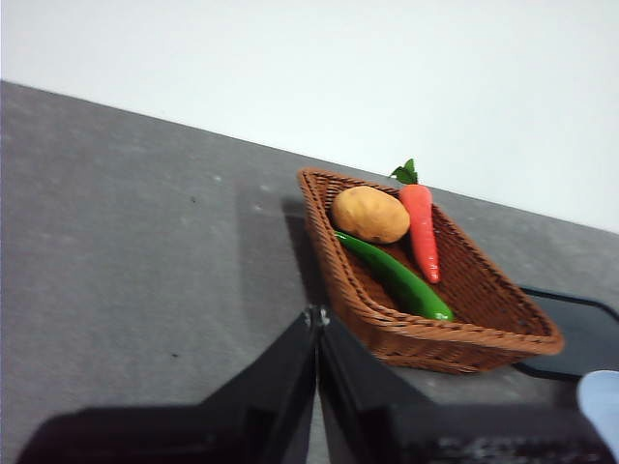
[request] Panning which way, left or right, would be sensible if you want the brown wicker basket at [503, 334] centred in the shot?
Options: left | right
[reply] right
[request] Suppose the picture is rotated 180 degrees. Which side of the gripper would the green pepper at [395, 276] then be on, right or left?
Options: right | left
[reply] left
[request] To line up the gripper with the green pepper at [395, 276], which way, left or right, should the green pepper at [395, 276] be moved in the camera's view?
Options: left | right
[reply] left
